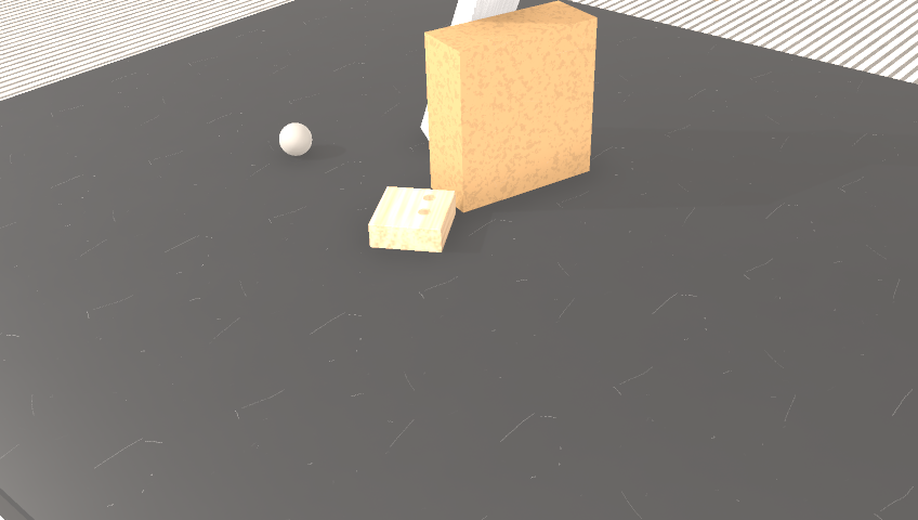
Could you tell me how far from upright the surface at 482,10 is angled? 27 degrees.
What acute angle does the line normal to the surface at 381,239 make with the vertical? 90 degrees.
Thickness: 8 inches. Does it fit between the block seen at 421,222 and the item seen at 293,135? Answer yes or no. No.
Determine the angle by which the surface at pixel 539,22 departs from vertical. 90 degrees.
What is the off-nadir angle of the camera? 57 degrees.
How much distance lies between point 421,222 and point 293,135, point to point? 8 inches.
